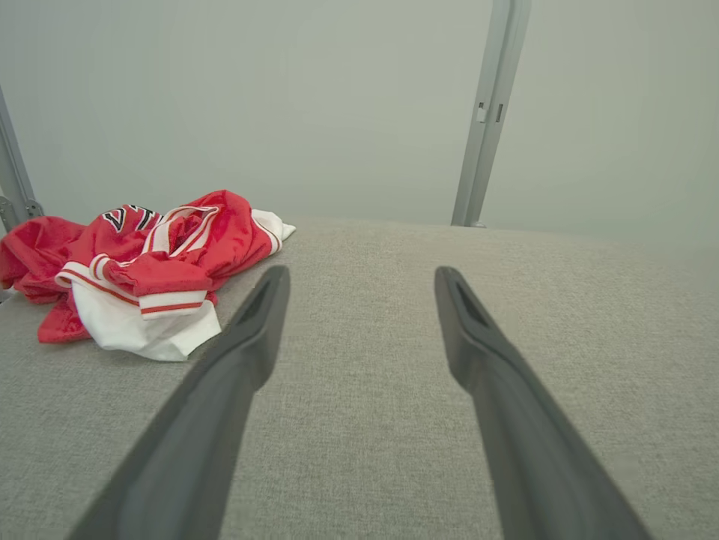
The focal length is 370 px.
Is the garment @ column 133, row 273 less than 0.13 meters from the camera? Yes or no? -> No
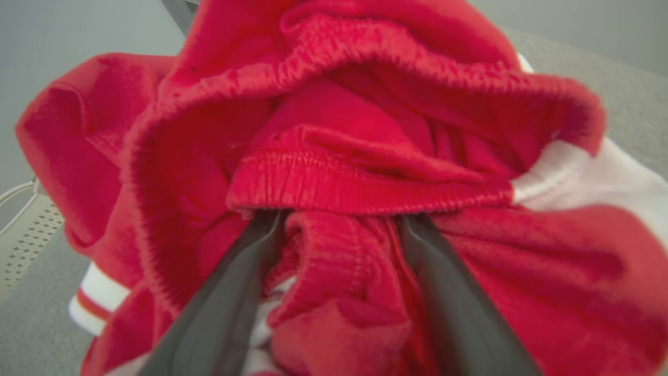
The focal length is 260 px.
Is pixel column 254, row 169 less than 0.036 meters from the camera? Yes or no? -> No
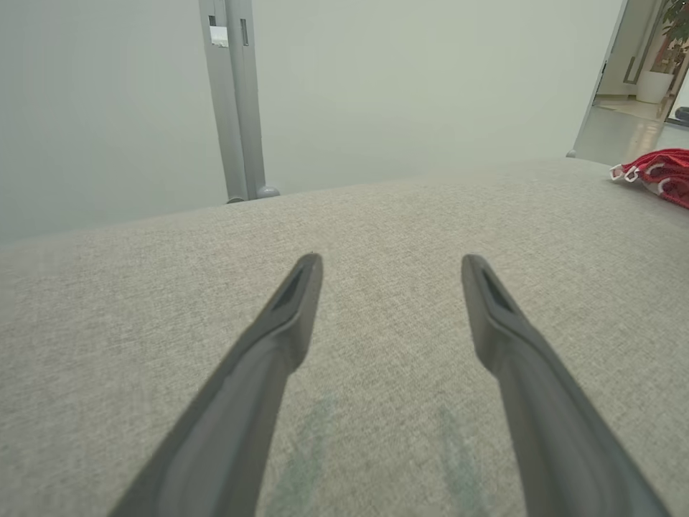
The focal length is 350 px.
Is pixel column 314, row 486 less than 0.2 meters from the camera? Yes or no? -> Yes
